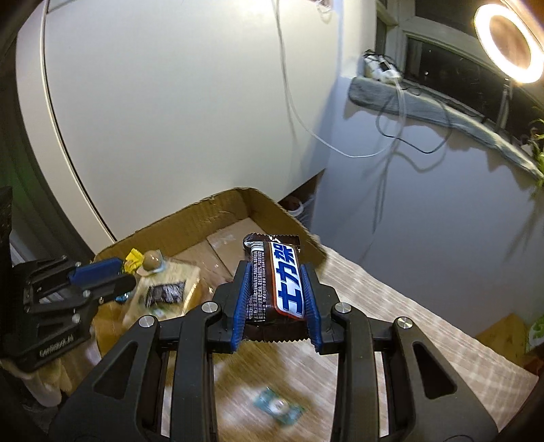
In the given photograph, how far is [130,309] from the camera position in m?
0.173

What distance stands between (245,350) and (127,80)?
339mm

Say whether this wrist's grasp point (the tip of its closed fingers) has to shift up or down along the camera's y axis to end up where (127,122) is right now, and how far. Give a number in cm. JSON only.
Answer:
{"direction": "up", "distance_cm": 15.1}

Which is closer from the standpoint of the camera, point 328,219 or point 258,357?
point 258,357

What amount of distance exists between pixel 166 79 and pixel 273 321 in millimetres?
290

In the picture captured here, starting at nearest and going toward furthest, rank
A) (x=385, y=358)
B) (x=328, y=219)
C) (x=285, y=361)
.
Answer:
(x=385, y=358)
(x=285, y=361)
(x=328, y=219)

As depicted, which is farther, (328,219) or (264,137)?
(328,219)

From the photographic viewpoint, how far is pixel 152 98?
8.11 inches

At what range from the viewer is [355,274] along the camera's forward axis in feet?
0.830

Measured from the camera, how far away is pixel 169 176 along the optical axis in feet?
0.946

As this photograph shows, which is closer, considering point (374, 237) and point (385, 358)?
point (385, 358)

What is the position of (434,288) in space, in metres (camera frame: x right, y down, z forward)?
(0.583, 0.268, 0.556)

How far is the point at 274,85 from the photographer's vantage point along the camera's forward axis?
0.349m

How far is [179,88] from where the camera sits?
0.746 feet

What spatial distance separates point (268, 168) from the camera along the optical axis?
465 millimetres

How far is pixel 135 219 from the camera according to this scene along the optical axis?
0.883 feet

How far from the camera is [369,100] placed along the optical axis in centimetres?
45.4

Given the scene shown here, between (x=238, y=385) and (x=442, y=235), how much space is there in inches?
25.12

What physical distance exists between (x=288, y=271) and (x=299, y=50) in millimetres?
439

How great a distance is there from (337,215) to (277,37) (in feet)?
2.038

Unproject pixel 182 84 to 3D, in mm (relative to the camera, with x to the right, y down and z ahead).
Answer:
(-125, -177, 226)

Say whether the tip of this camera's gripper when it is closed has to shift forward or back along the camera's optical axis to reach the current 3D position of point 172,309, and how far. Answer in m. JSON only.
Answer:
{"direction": "forward", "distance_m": 0.052}

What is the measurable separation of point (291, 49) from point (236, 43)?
0.137 m

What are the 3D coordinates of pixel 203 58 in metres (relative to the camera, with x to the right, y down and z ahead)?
(-0.099, -0.220, 0.224)

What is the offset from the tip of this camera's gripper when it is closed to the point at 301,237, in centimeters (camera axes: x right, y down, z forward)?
(3.1, -1.0, 10.7)

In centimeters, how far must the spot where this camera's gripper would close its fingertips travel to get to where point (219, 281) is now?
14.5

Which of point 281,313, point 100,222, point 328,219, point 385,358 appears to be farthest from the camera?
point 328,219
